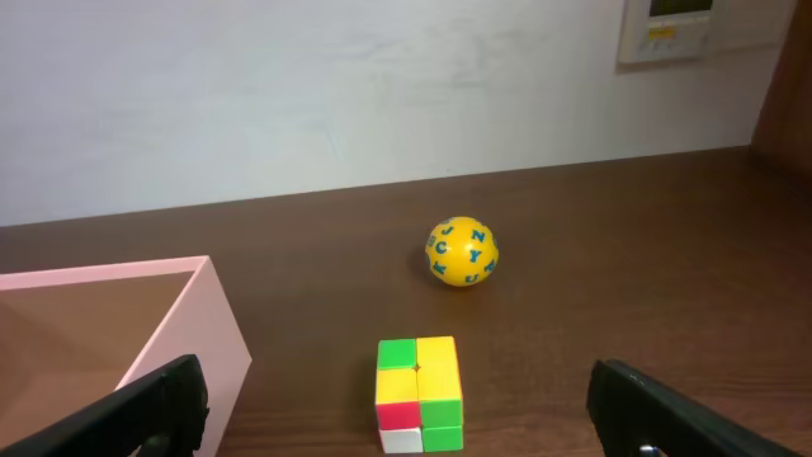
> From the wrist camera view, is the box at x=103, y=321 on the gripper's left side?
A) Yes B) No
A) Yes
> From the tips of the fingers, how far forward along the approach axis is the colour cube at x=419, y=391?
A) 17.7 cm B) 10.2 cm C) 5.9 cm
B) 10.2 cm
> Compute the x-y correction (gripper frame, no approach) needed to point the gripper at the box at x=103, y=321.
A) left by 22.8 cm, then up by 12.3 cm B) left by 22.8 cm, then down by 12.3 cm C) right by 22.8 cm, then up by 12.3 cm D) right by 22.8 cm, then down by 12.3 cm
B) left by 22.8 cm, then down by 12.3 cm
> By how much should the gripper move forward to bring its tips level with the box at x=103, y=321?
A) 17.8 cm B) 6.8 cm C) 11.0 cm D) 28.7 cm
A) 17.8 cm
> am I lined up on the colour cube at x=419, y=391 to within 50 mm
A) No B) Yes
A) No
